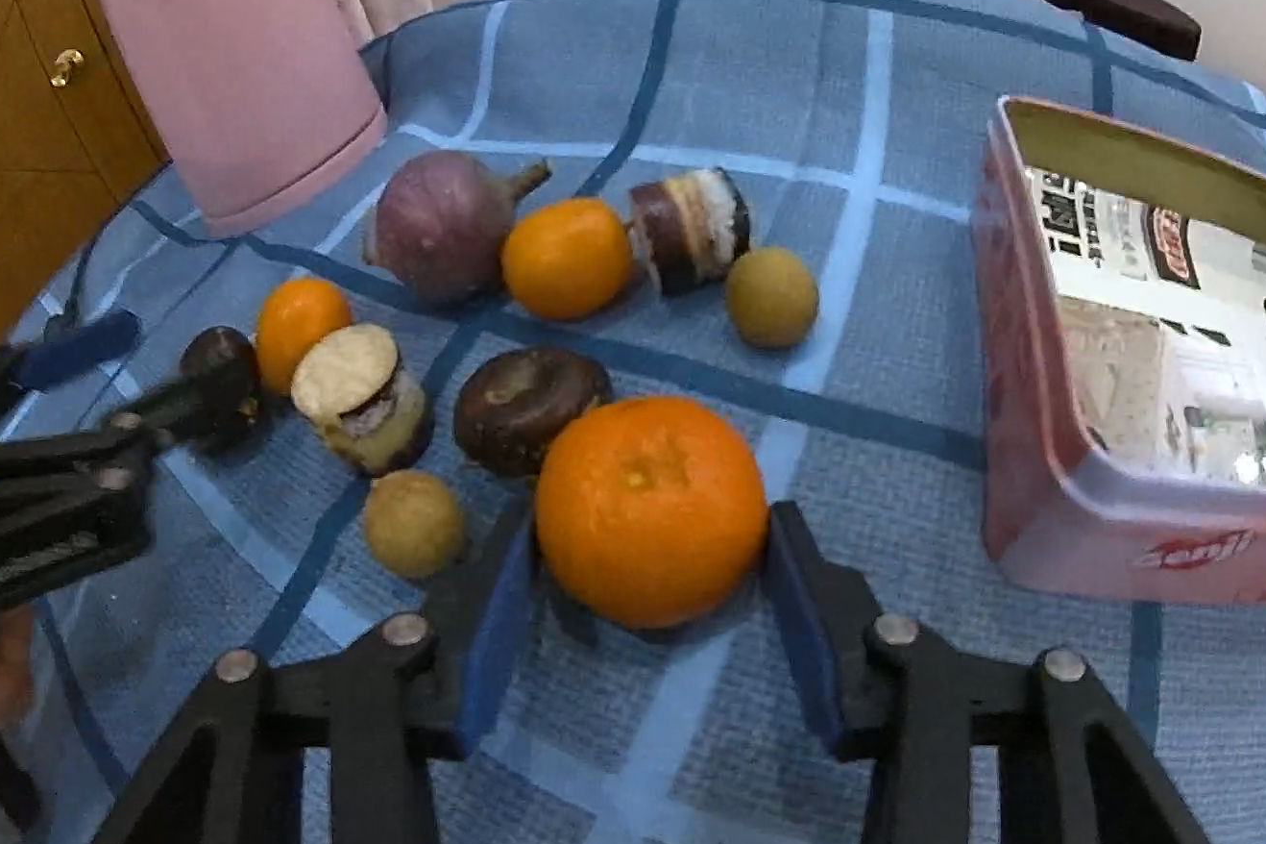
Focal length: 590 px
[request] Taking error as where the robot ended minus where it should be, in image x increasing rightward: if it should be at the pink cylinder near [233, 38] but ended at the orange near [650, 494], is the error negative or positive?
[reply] positive
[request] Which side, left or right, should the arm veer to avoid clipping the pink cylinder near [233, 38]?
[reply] right
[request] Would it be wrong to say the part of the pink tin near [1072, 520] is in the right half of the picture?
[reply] no
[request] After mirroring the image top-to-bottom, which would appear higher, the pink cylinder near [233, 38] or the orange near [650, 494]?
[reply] the orange
